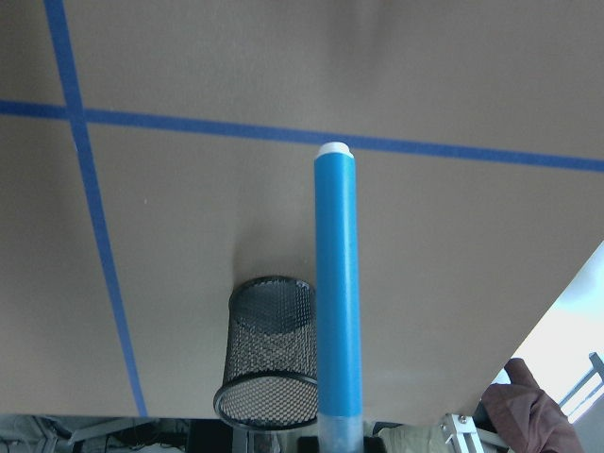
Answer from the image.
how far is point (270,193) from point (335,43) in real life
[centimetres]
Point (335,43) and point (270,193) sit about 11.4 centimetres from each other.
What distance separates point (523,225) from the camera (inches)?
The camera sees point (523,225) at a depth of 13.9 inches.
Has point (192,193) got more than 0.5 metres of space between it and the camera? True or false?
False
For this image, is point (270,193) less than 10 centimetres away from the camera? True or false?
False
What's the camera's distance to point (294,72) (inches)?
From the lens, point (294,72) is about 10.3 inches away.
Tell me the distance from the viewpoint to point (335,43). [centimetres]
The depth of point (335,43) is 25.2 centimetres.
